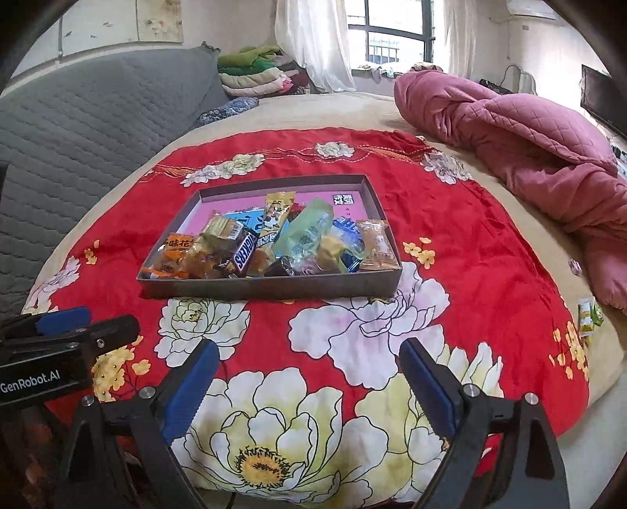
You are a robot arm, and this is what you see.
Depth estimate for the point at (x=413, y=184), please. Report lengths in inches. The point at (x=413, y=184) appears at a camera distance of 15.5 inches.
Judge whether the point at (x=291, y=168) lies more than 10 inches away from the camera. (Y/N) Y
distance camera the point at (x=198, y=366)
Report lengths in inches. The point at (x=198, y=366) is at a depth of 3.5 inches.
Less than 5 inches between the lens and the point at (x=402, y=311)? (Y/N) N
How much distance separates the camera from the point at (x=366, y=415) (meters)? From where the picture was taken, the point at (x=366, y=415) is about 0.153 meters away.
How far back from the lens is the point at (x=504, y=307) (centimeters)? The distance between the lens and the point at (x=504, y=307) is 20.1 centimeters.
